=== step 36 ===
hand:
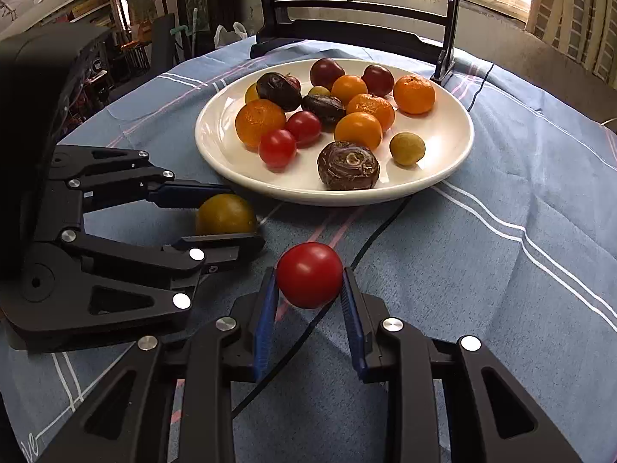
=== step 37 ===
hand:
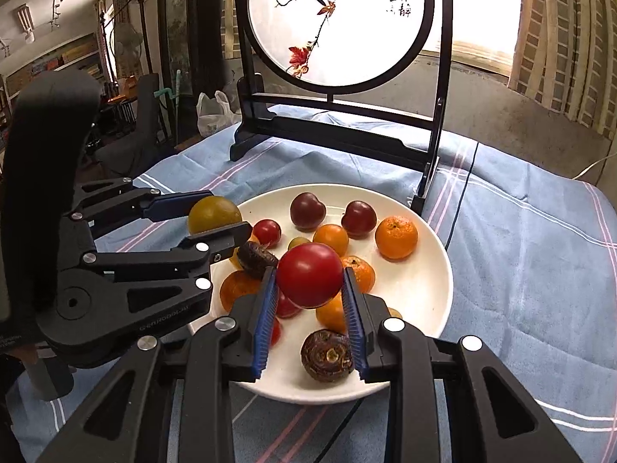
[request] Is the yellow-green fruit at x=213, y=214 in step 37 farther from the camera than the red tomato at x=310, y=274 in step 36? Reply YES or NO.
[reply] YES.
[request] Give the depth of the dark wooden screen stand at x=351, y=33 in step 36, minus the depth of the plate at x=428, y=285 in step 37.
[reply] 14.8 cm.
